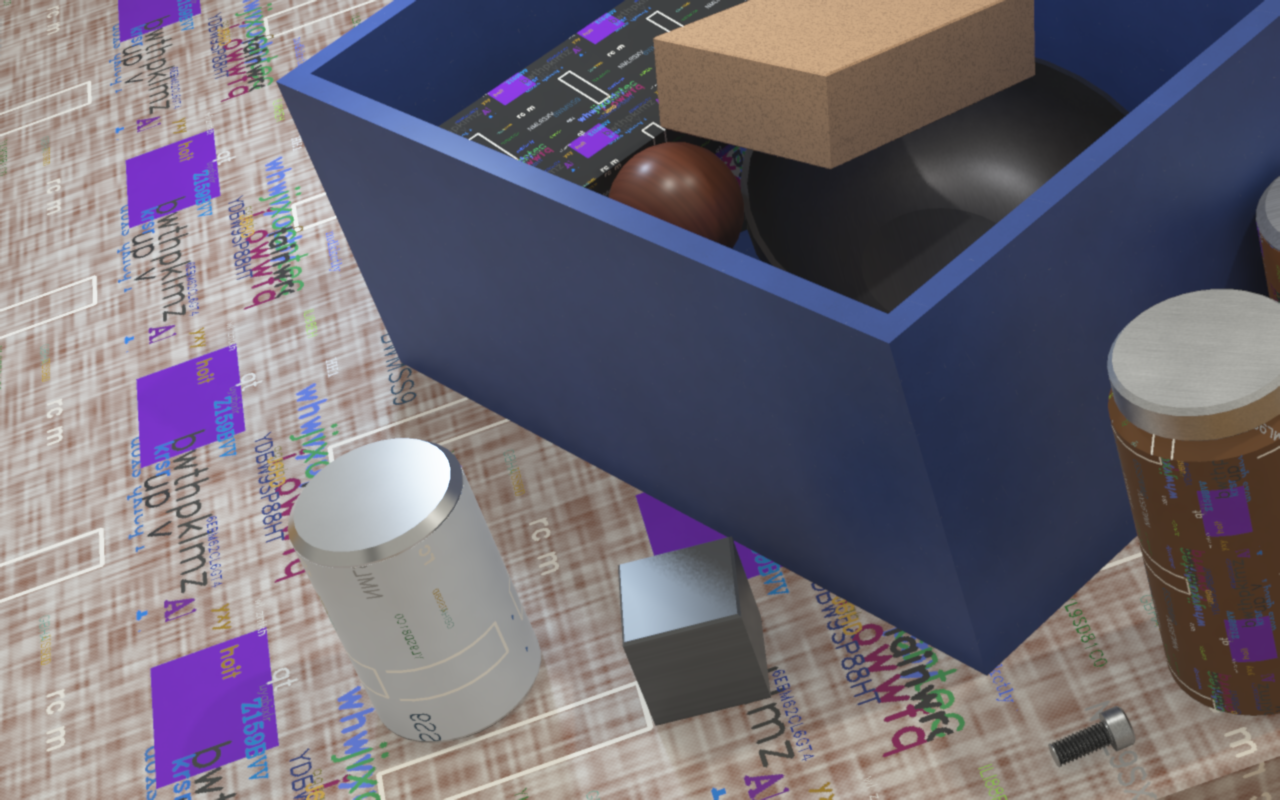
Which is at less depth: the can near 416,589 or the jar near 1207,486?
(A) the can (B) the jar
B

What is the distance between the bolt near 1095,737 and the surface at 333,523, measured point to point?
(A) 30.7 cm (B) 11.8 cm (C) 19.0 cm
A

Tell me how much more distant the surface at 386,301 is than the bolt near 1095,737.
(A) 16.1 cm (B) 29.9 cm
B

